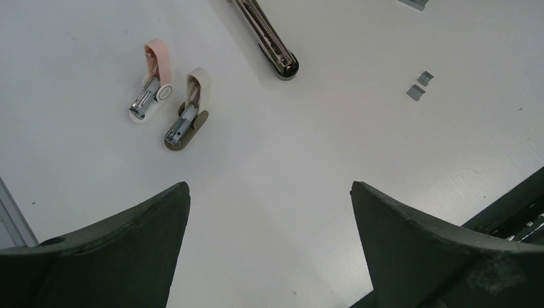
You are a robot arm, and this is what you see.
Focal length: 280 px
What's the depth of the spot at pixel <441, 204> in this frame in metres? 0.329
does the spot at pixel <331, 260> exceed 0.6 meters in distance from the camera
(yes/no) no
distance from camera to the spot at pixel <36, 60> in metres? 0.370
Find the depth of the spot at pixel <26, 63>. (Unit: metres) 0.370
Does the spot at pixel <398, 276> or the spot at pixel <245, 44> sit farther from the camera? spot at pixel <245, 44>
